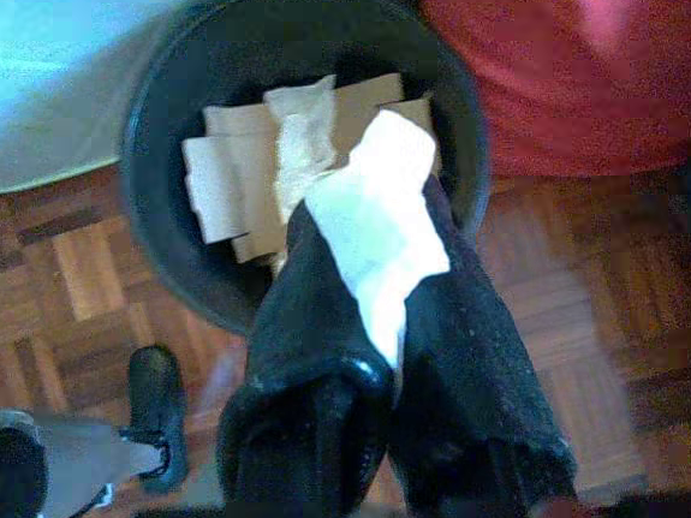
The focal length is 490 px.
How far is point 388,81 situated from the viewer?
0.478 m

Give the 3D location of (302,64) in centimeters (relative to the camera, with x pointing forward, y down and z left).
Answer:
(49.6, -20.2, 4.6)

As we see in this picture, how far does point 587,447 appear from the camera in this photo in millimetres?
677

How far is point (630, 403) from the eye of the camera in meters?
0.679

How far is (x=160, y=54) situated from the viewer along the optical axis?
0.384 metres

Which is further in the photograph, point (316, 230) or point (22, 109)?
point (22, 109)

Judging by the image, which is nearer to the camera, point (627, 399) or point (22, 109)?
point (22, 109)

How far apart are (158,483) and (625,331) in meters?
0.680

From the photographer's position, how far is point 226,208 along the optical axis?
49.4cm

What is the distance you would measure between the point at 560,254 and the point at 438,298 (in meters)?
0.685

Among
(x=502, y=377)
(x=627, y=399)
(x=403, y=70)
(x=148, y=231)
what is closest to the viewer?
(x=502, y=377)

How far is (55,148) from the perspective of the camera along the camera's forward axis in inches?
24.29

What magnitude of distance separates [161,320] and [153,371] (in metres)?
0.071

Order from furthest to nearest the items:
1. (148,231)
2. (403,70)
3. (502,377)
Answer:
(403,70) → (148,231) → (502,377)

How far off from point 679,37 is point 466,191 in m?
0.185

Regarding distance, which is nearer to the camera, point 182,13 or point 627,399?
point 182,13

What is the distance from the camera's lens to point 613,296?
0.681 metres

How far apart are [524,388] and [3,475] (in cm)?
35.9

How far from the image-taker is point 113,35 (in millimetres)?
416

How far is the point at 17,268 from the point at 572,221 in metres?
0.793

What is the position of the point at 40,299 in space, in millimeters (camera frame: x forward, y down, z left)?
(694, 58, 433)

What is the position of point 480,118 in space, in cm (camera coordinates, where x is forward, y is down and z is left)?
(40.6, -12.0, -11.4)

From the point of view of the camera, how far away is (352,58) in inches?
18.87
